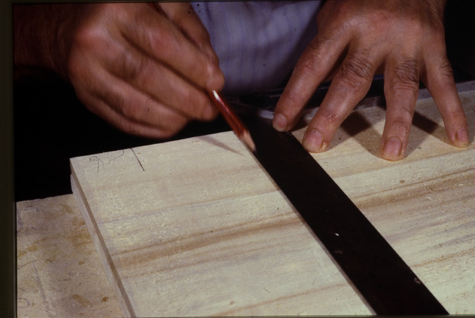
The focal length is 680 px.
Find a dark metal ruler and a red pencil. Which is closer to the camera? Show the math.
Dark metal ruler: pixel (340, 226), depth ≈ 42.0 cm
Red pencil: pixel (232, 119), depth ≈ 47.9 cm
Depths: 42.0 < 47.9
Closer to the camera: dark metal ruler
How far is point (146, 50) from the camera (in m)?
0.472
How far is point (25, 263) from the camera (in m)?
0.416
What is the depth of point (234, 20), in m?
0.562
